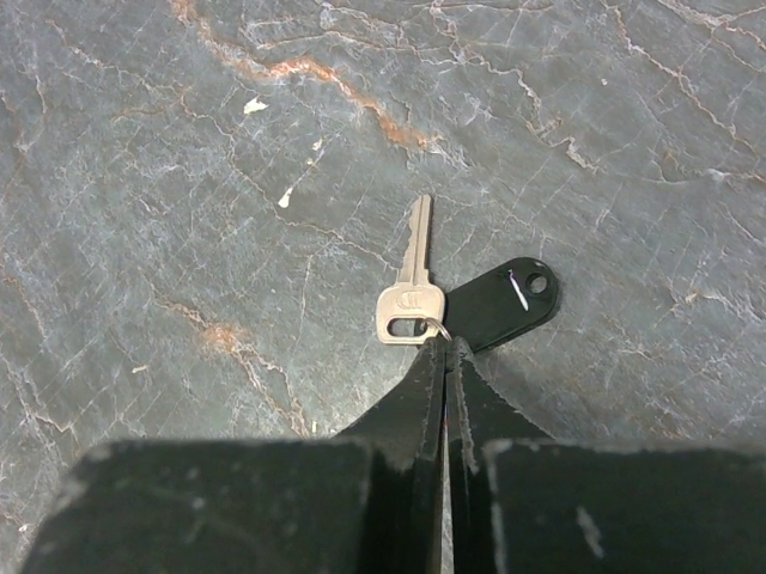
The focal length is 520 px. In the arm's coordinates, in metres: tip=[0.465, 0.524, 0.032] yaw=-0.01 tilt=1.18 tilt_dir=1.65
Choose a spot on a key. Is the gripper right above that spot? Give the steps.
Key: at (413, 299)
Spot straight below the gripper: (457, 355)
Error right in the picture ≈ -0.014 m
Error up in the picture ≈ 0.019 m
Picture right, in the arm's axes = (cos(yaw), sin(yaw)) = (cos(-0.01), sin(-0.01)) = (1.000, -0.010)
Picture up, in the arm's axes = (-sin(yaw), cos(yaw)) = (0.010, 1.000)
Move = error right × picture right + error up × picture up = -0.014 × (1.000, -0.010) + 0.019 × (0.010, 1.000) = (-0.014, 0.019) m
Goal = tip + move = (0.465, 0.524) + (-0.014, 0.019) = (0.451, 0.543) m
Length of the move = √((-0.014)² + 0.019²) = 0.024 m
Lined up (within 0.02 m)? 0.024 ≥ 0.02, so no
